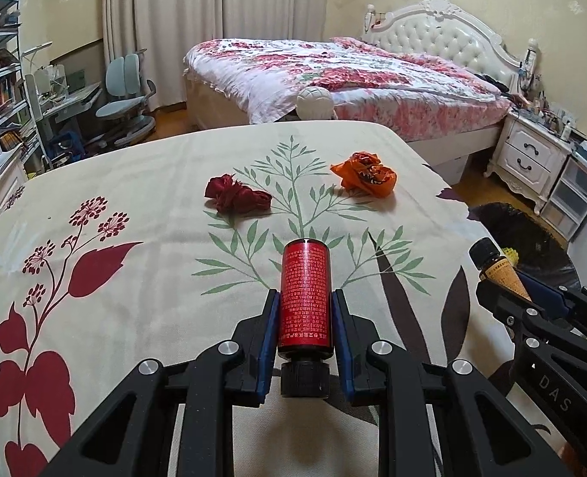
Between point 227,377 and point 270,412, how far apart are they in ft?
0.25

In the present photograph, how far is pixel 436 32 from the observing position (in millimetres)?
1574

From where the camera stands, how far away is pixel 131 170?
0.30 meters

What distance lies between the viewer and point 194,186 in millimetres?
268

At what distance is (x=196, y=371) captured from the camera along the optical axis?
6.6 cm

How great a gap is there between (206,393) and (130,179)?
316mm

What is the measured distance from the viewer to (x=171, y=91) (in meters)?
2.25

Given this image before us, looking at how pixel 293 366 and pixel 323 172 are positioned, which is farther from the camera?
pixel 323 172

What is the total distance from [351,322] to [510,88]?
235.2 cm

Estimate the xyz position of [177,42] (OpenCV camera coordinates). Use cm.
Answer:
(-117.9, -191.8, 189.8)

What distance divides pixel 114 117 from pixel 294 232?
2.23 meters

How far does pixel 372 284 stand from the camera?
0.18 metres

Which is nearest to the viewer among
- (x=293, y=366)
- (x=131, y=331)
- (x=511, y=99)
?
(x=293, y=366)

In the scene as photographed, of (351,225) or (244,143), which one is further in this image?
(244,143)

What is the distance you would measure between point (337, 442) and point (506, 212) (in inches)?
18.87

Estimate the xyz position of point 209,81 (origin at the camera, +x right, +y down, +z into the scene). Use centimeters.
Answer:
(-39.6, -71.7, 102.1)

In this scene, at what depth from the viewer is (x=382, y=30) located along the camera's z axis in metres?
2.05

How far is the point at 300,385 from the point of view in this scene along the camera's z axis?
0.288ft

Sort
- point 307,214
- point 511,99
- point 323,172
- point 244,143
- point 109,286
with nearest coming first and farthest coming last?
1. point 109,286
2. point 307,214
3. point 323,172
4. point 244,143
5. point 511,99

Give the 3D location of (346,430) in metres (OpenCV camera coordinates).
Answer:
(0.027, 0.104, 0.113)

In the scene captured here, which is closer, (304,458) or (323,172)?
(304,458)

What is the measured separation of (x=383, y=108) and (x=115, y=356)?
84.4cm

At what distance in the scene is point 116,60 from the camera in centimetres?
153.4
